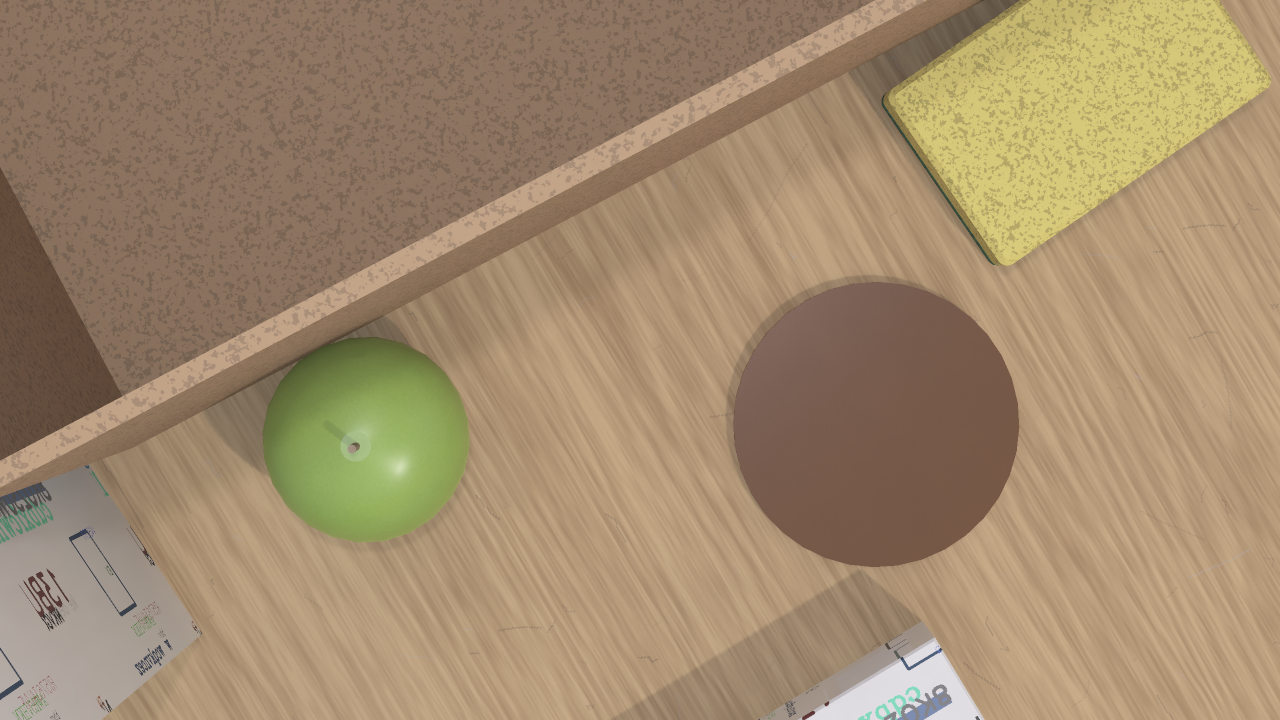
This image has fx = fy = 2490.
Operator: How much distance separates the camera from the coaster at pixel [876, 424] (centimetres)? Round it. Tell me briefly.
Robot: Estimated at 79 cm.
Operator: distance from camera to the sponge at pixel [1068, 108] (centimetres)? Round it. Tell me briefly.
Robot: The sponge at pixel [1068, 108] sits about 77 cm away.
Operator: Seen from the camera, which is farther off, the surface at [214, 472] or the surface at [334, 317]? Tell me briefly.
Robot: The more distant is the surface at [214, 472].
